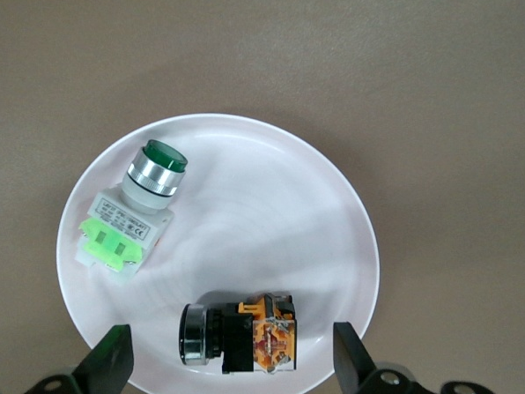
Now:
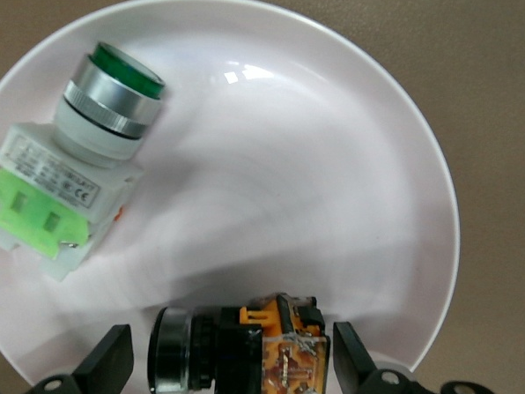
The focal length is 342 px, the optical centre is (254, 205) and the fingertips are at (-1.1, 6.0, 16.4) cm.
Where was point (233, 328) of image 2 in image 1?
[233, 315]
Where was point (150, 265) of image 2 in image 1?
[177, 275]
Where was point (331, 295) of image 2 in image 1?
[302, 293]
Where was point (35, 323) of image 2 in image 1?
[100, 314]
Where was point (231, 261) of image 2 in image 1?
[232, 271]
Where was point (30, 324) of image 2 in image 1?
[97, 315]
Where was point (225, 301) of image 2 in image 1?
[230, 299]
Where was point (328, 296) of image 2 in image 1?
[300, 294]
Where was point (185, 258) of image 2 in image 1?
[201, 270]
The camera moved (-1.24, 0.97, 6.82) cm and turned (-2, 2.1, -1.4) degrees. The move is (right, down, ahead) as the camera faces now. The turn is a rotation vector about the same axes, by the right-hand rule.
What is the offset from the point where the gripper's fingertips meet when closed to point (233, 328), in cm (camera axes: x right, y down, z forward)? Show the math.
In image 1: (233, 315)
Lens distortion: small
With the camera's turn undone = (233, 315) rotated by (2, -2.1, 1.4) degrees = (218, 302)
Disparity in y = 302 - 328 = -26 px
Pixels from centre = 302 - 205 = 97 px
Depth = (focal length × move down - pixels from centre × move ahead) / disparity = (342 × 0.97 - 97 × 6.82) / (-26) = (331.74 - 661.54) / (-26) = -329.8 / (-26) = 12.7 cm
Right of the camera = (x - centre x) × depth / focal length = (233 - 254) × 12.7 / 342 = -0.8 cm
Down from the camera = (y - centre y) × depth / focal length = (328 - 205) × 12.7 / 342 = 4.6 cm
From the fingertips = (right, down, depth) - fingertips = (-0.8, 4.6, 12.7) - (-1.1, 6.0, 16.4) = (0.3, -1.4, -3.7) cm
Between the fingers? maybe
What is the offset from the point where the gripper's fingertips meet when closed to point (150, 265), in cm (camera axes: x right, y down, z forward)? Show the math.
In image 1: (177, 275)
Lens distortion: small
With the camera's turn undone = (177, 275) rotated by (2, -2.1, 1.4) degrees = (163, 261)
Disparity in x = 163 - 150 = 13 px
Pixels from centre = 163 - 254 = -91 px
Depth = (focal length × move right - pixels from centre × move ahead) / disparity = (342 × (-1.24) - (-91) × 6.82) / 13 = (-424.08 - (-620.62)) / 13 = 196.54 / 13 = 15.1 cm
Right of the camera = (x - centre x) × depth / focal length = (150 - 254) × 15.1 / 342 = -4.6 cm
Down from the camera = (y - centre y) × depth / focal length = (265 - 205) × 15.1 / 342 = 2.6 cm
From the fingertips = (right, down, depth) - fingertips = (-4.6, 2.6, 15.1) - (-1.1, 6.0, 16.4) = (-3.5, -3.4, -1.3) cm
Between the fingers? no
